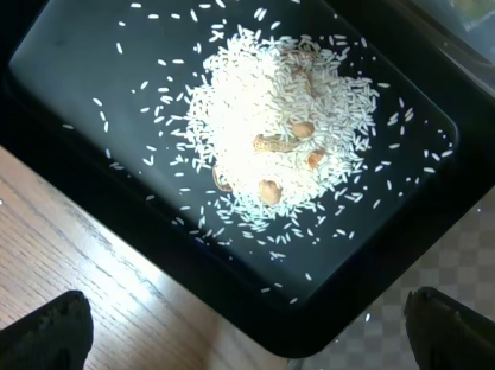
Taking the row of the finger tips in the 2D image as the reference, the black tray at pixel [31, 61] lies above it.
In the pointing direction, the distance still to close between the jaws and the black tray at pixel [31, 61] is 17 centimetres.
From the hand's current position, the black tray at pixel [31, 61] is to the left.
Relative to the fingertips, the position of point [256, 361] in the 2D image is lower.
